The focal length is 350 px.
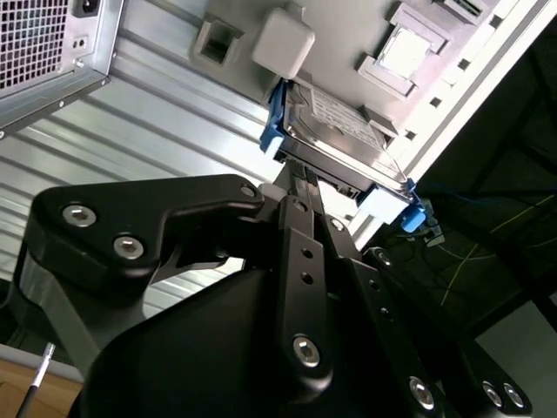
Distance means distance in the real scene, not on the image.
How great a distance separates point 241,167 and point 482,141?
3.636 feet

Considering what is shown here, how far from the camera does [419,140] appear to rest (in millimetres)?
365

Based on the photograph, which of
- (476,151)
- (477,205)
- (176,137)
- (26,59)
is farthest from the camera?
(477,205)

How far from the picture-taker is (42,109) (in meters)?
0.250

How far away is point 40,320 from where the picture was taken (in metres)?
0.079

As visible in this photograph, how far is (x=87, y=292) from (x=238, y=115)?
12.29 inches

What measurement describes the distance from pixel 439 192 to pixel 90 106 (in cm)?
124.3

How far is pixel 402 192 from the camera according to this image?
0.744 feet

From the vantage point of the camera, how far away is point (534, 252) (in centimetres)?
144.8

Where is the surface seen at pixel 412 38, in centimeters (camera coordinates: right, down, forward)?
(11.6, -14.6, 29.5)

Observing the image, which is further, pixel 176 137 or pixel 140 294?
pixel 176 137

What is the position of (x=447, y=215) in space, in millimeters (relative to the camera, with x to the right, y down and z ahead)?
(670, 32, 1347)

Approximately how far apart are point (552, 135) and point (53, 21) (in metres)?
1.424

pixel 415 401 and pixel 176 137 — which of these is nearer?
pixel 415 401

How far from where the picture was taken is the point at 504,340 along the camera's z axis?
1.613 m

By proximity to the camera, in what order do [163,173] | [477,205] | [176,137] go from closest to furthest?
[176,137] < [163,173] < [477,205]

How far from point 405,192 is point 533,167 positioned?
1300mm

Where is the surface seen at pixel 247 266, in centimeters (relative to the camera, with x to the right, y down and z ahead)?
(-1.0, 2.0, 11.4)

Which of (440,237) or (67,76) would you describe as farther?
(440,237)

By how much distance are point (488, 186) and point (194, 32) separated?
1287 mm

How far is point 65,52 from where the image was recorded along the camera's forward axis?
0.902 feet

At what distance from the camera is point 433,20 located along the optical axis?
11.53 inches

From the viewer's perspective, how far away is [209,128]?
1.212 ft
